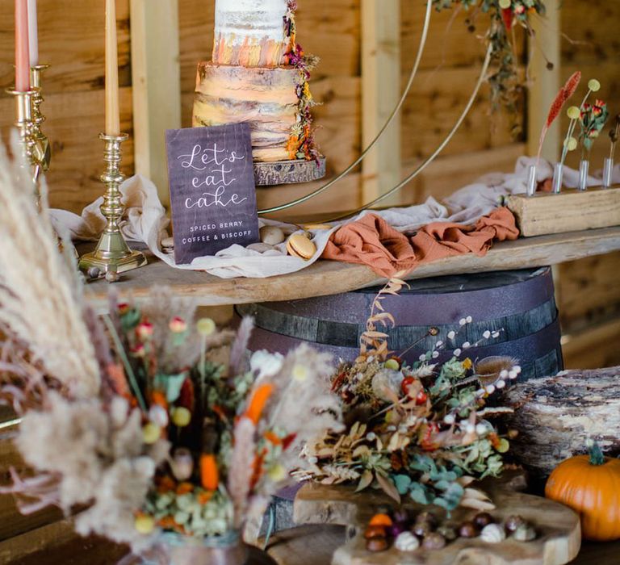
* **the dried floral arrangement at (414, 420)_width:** 0.37m
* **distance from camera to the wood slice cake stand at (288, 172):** 2.55m
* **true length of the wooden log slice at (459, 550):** 0.44m
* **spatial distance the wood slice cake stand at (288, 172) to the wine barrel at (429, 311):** 0.35m
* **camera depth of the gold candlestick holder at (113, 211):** 2.48m
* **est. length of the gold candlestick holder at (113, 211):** 0.25m
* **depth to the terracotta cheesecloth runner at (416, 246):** 2.60m
